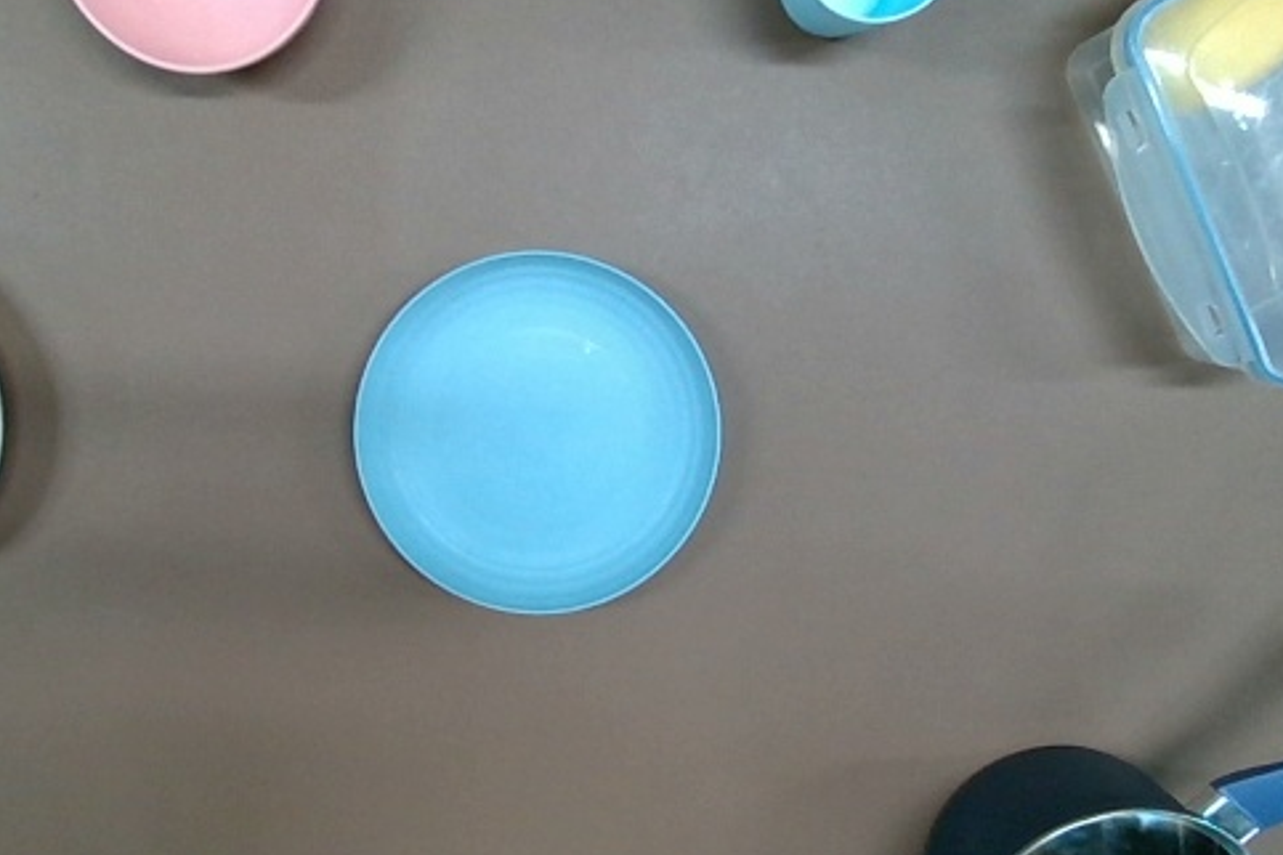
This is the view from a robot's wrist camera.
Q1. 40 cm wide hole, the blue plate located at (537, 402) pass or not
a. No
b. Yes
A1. b

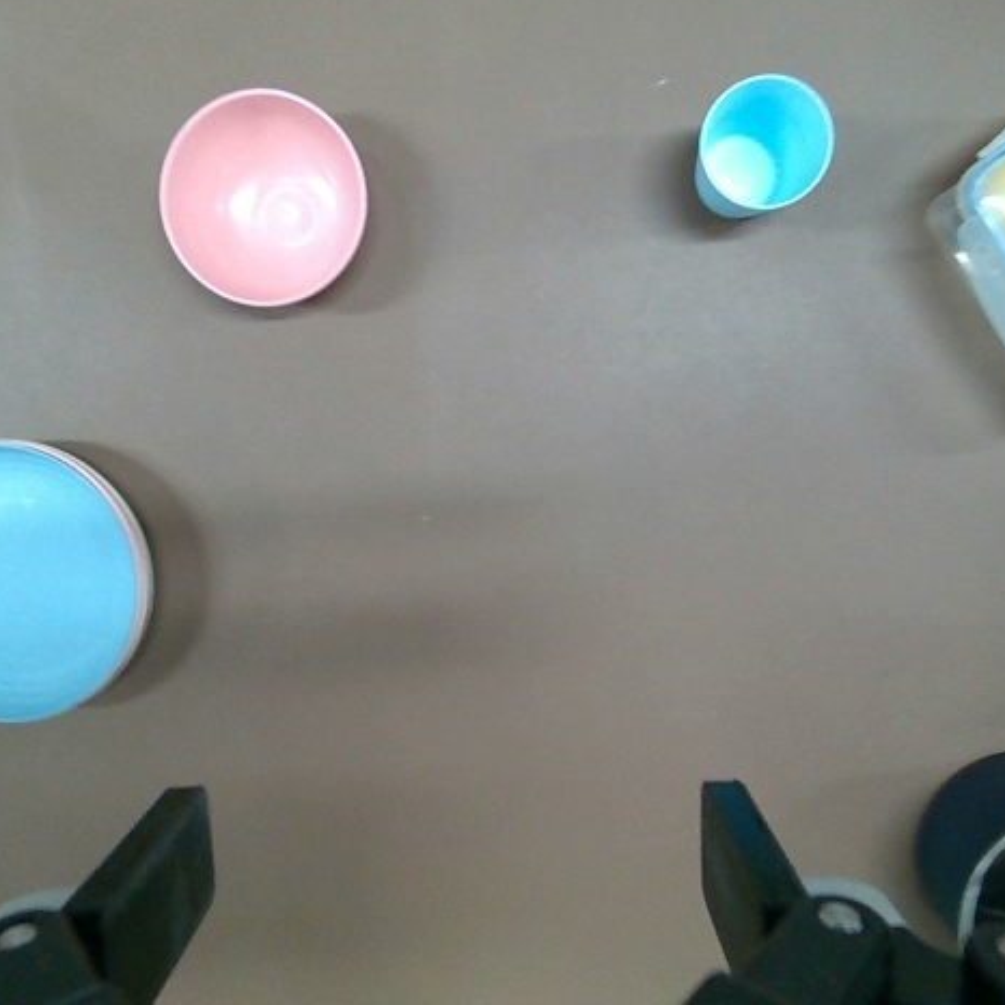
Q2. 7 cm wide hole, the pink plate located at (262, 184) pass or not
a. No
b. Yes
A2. a

